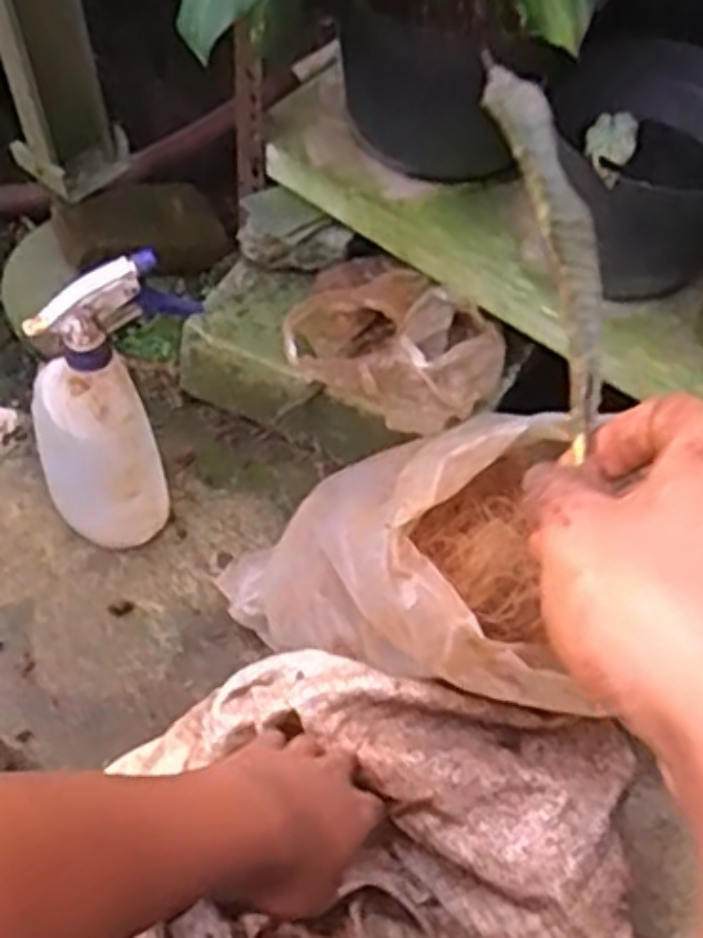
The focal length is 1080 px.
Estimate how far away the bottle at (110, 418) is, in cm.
79.0
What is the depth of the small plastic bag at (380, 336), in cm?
86.9
